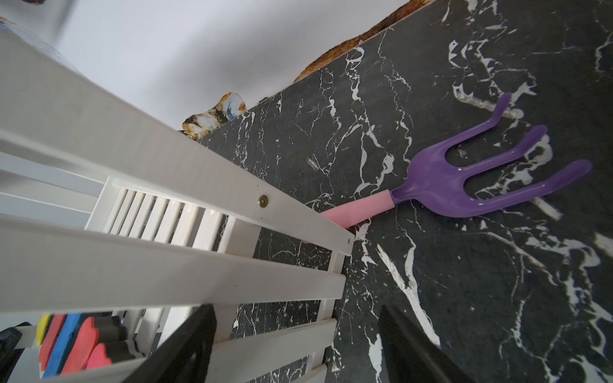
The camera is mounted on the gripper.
Tell me how the hand must move, in its own frame, to be at the purple-and-pink plastic garden fork at (x=434, y=181). -> 4.7 inches right / 0.5 inches up / 4.3 inches forward
